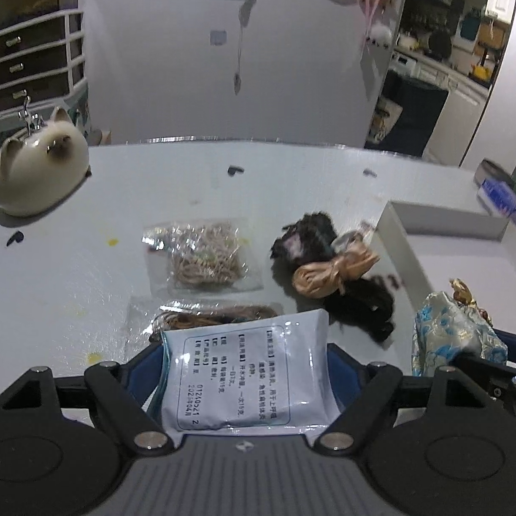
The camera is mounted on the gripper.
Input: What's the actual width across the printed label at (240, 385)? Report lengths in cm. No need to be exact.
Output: That'd be about 5 centimetres.
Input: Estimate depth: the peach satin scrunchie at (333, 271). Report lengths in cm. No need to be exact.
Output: Somewhere near 30 centimetres.
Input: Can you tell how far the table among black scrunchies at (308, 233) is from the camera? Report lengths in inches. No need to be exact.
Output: It's about 13 inches away.
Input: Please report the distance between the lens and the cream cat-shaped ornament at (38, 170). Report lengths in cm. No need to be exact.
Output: Somewhere near 35 centimetres.
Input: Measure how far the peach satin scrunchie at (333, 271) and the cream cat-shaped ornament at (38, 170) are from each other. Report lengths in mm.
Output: Straight line: 401 millimetres.
